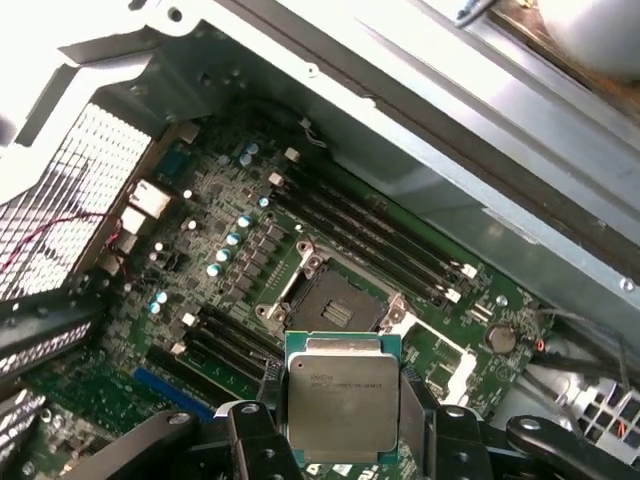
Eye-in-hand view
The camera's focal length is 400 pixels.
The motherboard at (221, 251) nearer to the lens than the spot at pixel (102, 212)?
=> no
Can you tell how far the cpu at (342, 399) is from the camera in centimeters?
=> 14.9
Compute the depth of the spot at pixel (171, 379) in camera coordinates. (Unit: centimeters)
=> 29.3
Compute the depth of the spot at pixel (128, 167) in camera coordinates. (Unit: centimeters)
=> 24.2
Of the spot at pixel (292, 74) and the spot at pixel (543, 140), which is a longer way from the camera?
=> spot at pixel (543, 140)
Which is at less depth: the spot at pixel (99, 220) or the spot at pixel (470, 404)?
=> spot at pixel (99, 220)
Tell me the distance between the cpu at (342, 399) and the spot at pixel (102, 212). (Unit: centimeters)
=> 19.0
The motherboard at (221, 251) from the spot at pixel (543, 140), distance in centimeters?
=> 26.5
